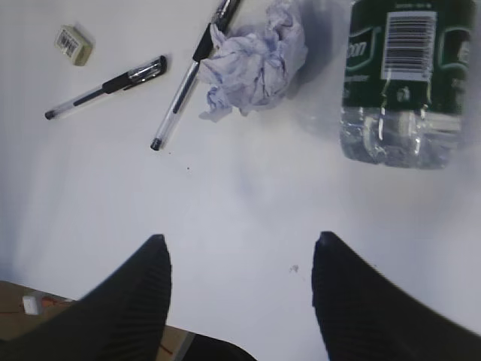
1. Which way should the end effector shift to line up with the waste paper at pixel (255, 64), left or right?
Right.
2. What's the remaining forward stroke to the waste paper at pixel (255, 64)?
12.2cm.
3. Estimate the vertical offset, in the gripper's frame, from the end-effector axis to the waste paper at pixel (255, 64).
Up 3.8cm.
